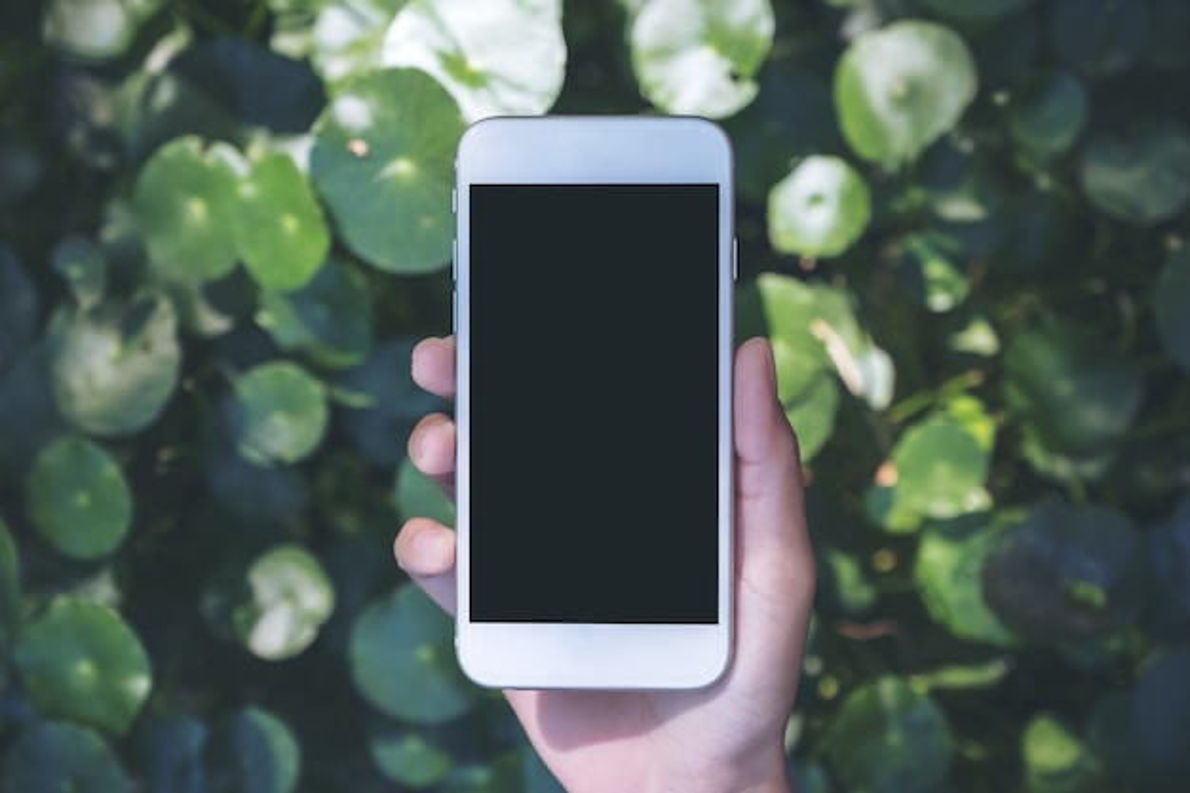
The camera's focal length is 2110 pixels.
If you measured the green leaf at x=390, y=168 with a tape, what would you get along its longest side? 6.1 cm, roughly.
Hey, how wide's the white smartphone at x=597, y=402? roughly 7.8 cm
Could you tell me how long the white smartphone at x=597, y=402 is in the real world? 16.4 cm.
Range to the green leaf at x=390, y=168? 64.0 cm, roughly.
